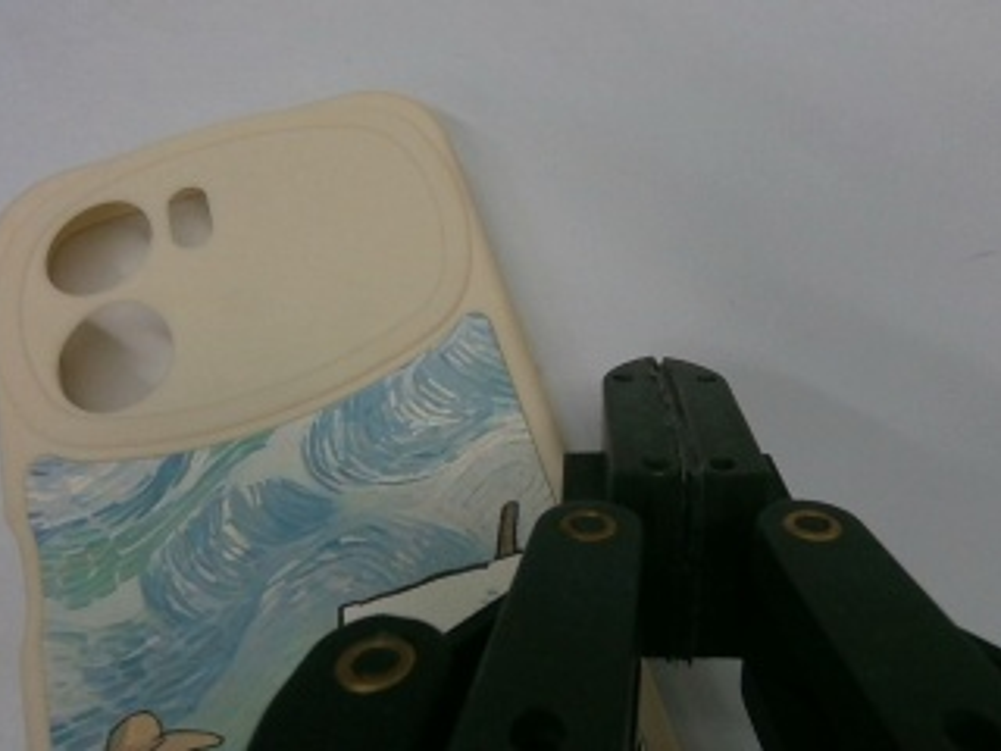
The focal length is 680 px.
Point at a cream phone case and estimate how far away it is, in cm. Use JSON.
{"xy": [279, 442], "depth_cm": 10.4}
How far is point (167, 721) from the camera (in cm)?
9.0
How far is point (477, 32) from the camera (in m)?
0.148
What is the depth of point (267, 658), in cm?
9.3
